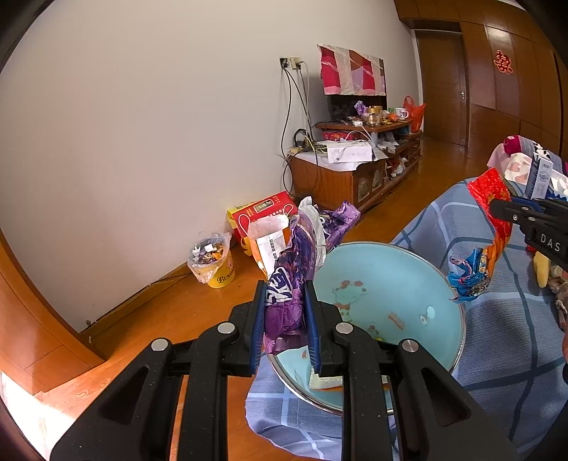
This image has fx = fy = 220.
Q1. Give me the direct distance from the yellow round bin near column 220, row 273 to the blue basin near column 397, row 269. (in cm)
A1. 87.7 centimetres

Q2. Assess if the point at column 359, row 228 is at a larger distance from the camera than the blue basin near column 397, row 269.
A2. Yes

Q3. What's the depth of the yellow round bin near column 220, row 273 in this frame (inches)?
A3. 39.6 inches

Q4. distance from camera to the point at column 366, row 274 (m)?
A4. 0.309 metres

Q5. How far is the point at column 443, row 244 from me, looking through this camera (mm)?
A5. 268 millimetres

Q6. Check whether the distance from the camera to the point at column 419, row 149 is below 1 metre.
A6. No

